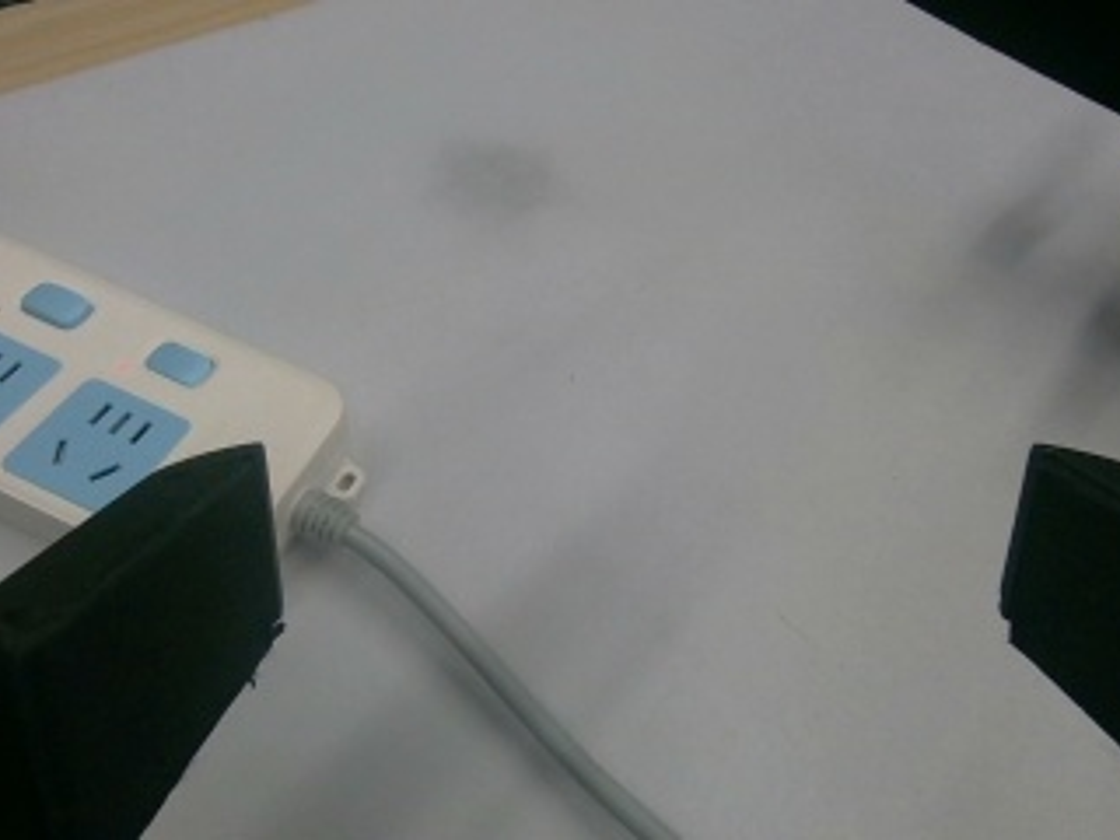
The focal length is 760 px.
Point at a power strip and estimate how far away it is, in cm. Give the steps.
Location: (26, 386)
Edge pixels: (21, 523), (125, 293)
Size in the image = √((125 - 21)² + (523 - 293)²) = 252 px
Physical size ≈ 7.4 cm
Distance = focal length · physical size / size in the image = 760 · 7.4 / 252 = 22.3 cm
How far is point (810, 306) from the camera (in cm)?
33.6
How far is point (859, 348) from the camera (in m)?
0.33
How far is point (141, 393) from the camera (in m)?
0.22
